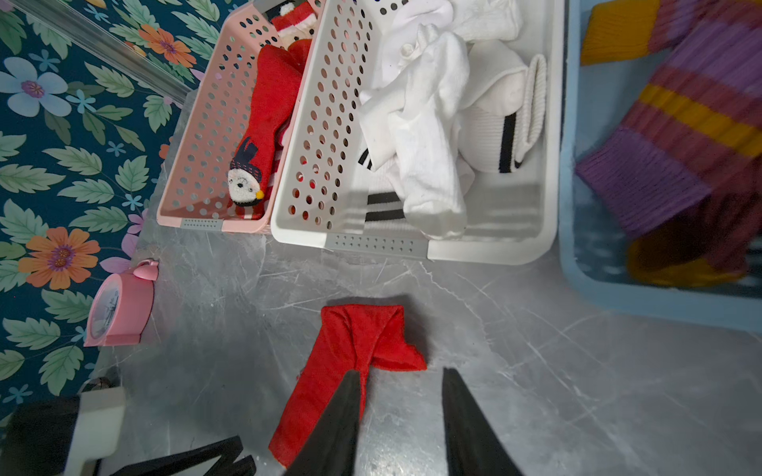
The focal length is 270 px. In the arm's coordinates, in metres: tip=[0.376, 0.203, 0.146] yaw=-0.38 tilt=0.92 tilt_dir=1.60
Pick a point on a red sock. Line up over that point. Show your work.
Red sock: at (361, 338)
Going straight down, the gripper lands at: (474, 359)
Gap right in the picture ≈ -0.094 m
Gap up in the picture ≈ 0.013 m
Picture right, in the arm's axes = (cos(yaw), sin(yaw)) = (cos(-0.38), sin(-0.38)) = (0.929, -0.371)
Picture up, in the arm's axes = (-sin(yaw), cos(yaw)) = (0.371, 0.929)
Move = gap right × picture right + gap up × picture up = -0.094 × (0.929, -0.371) + 0.013 × (0.371, 0.929) = (-0.083, 0.047) m
Goal = tip + move = (0.376, 0.203) + (-0.083, 0.047) = (0.293, 0.250) m
Distance to move = √((-0.083)² + 0.047²) = 0.095 m
Already lined up (within 0.02 m)? 0.095 ≥ 0.02, so no
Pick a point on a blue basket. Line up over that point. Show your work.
Blue basket: at (604, 88)
Going straight down, the gripper lands at: (474, 359)
Gap right in the picture ≈ 0.120 m
Gap up in the picture ≈ 0.188 m
Picture right, in the arm's axes = (cos(yaw), sin(yaw)) = (cos(-0.38), sin(-0.38)) = (0.929, -0.371)
Picture up, in the arm's axes = (-sin(yaw), cos(yaw)) = (0.371, 0.929)
Move = gap right × picture right + gap up × picture up = 0.120 × (0.929, -0.371) + 0.188 × (0.371, 0.929) = (0.181, 0.130) m
Goal = tip + move = (0.376, 0.203) + (0.181, 0.130) = (0.557, 0.333) m
Distance to move = √(0.181² + 0.130²) = 0.223 m
Already lined up (within 0.02 m)? 0.223 ≥ 0.02, so no
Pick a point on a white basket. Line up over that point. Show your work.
White basket: at (512, 202)
Going straight down, the gripper lands at: (474, 359)
Gap right in the picture ≈ 0.042 m
Gap up in the picture ≈ 0.113 m
Picture right, in the arm's axes = (cos(yaw), sin(yaw)) = (cos(-0.38), sin(-0.38)) = (0.929, -0.371)
Picture up, in the arm's axes = (-sin(yaw), cos(yaw)) = (0.371, 0.929)
Move = gap right × picture right + gap up × picture up = 0.042 × (0.929, -0.371) + 0.113 × (0.371, 0.929) = (0.081, 0.089) m
Goal = tip + move = (0.376, 0.203) + (0.081, 0.089) = (0.457, 0.292) m
Distance to move = √(0.081² + 0.089²) = 0.120 m
Already lined up (within 0.02 m)? 0.120 ≥ 0.02, so no
